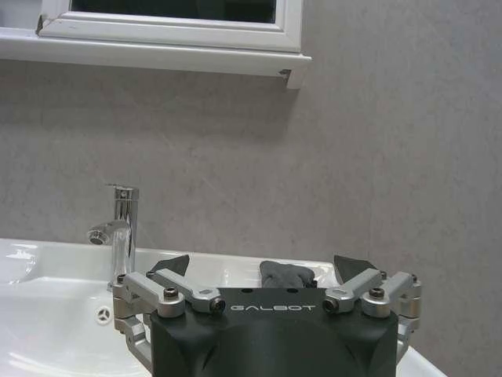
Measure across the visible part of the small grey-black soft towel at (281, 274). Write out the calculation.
Real span ≈ 9.7 cm
Opposite edges: (261, 274), (314, 274)
Span in pixels = 314 − 261 = 53 px
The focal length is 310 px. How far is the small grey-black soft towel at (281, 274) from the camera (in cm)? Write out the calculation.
Depth = focal length × real span ÷ span in pixels = 310 × 9.7 ÷ 53 = 56.7 cm
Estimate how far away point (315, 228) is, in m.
0.646
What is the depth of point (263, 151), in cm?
65.4
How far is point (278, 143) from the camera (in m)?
0.655
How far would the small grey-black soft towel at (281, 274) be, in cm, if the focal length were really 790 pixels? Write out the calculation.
Depth = focal length × real span ÷ span in pixels = 790 × 9.7 ÷ 53 = 144.6 cm
